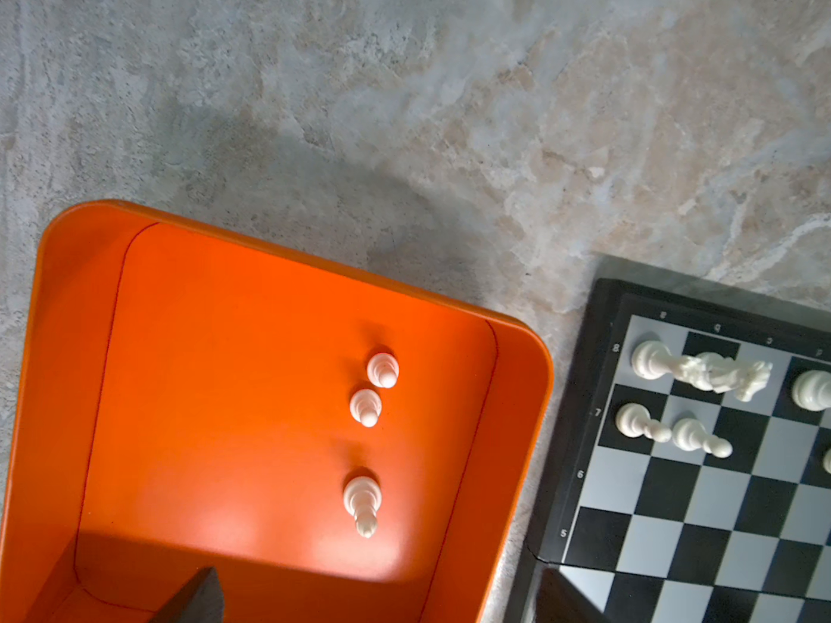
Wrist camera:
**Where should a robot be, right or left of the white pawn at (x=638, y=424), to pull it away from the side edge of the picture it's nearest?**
left

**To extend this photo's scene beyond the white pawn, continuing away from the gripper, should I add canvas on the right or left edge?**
right

